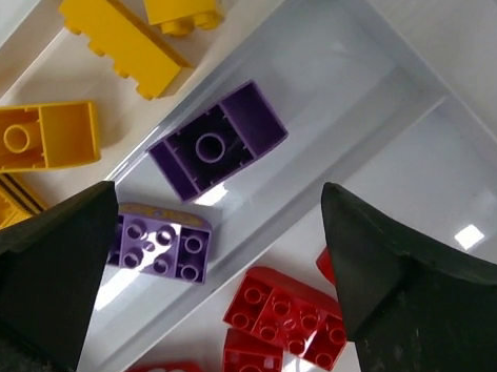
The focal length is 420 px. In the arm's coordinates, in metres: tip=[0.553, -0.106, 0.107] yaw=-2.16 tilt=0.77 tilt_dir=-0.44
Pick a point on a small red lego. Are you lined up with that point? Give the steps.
Small red lego: pixel (285, 313)
Going straight down, the gripper lands at: (232, 173)
Gap right in the picture ≈ 0.024 m
Gap up in the picture ≈ -0.078 m
Picture right, in the arm's axes = (cos(yaw), sin(yaw)) = (cos(-2.16), sin(-2.16)) = (-0.556, -0.831)
Picture up, in the arm's axes = (-sin(yaw), cos(yaw)) = (0.831, -0.556)
Move = gap right * picture right + gap up * picture up = 0.024 * (-0.556, -0.831) + (-0.078) * (0.831, -0.556) = (-0.078, 0.023) m
Target = tip + move = (0.553, -0.106) + (-0.078, 0.023) = (0.475, -0.083) m
Distance to move = sqrt((-0.078)^2 + 0.023^2) = 0.081 m
Lined up (within 0.02 m)? 0.081 >= 0.02, so no
